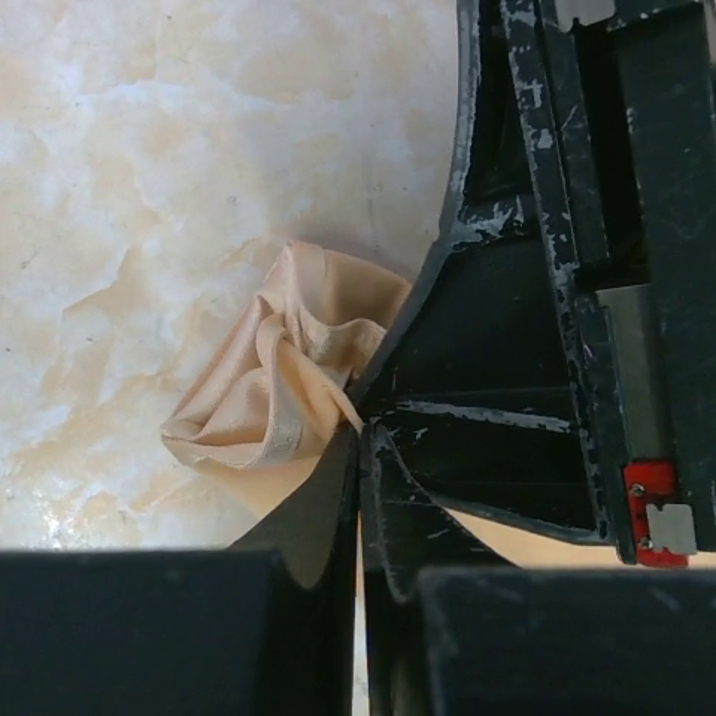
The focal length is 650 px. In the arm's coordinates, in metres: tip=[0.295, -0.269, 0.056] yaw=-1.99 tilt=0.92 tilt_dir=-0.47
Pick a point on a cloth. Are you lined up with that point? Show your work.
Cloth: pixel (248, 428)
Spot straight below the gripper: (353, 431)
Offset right in the picture ≈ -0.027 m
Offset up in the picture ≈ 0.002 m
Picture right, in the arm's axes = (cos(yaw), sin(yaw)) = (cos(-1.99), sin(-1.99)) = (-0.407, -0.913)
Picture up, in the arm's axes = (-sin(yaw), cos(yaw)) = (0.913, -0.407)
Move = offset right × picture right + offset up × picture up = -0.027 × (-0.407, -0.913) + 0.002 × (0.913, -0.407) = (0.013, 0.024) m
New position = tip + move = (0.295, -0.269) + (0.013, 0.024) = (0.308, -0.245) m
Length of the move = √(0.013² + 0.024²) = 0.027 m
Lined up (within 0.02 m)? 0.027 ≥ 0.02, so no
